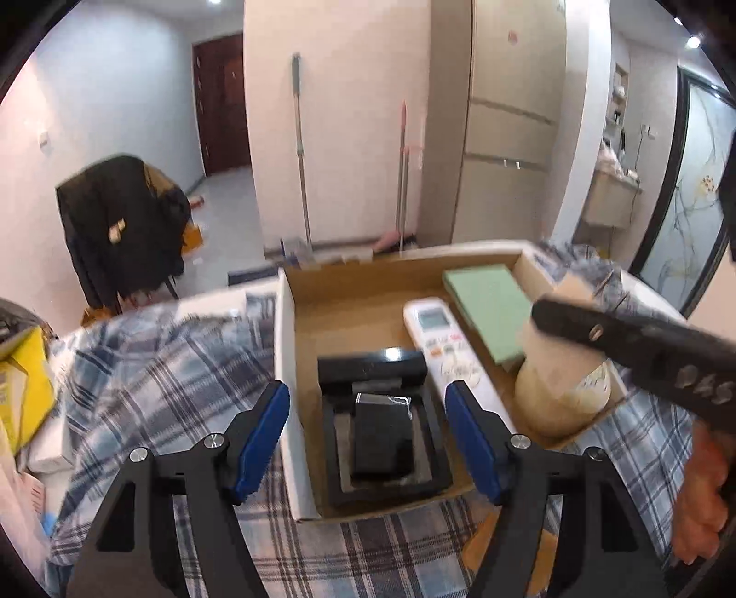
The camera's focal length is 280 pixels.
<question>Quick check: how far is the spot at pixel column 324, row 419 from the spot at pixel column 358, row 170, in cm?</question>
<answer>149.2 centimetres</answer>
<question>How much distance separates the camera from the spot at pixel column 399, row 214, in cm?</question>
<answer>141.2 centimetres</answer>
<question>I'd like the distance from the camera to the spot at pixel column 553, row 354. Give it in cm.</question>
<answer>11.7 centimetres</answer>
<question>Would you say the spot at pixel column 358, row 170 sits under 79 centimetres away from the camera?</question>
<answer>No</answer>
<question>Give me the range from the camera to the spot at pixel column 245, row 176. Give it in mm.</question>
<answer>3059 millimetres</answer>
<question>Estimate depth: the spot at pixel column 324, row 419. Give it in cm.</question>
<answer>16.0 centimetres</answer>
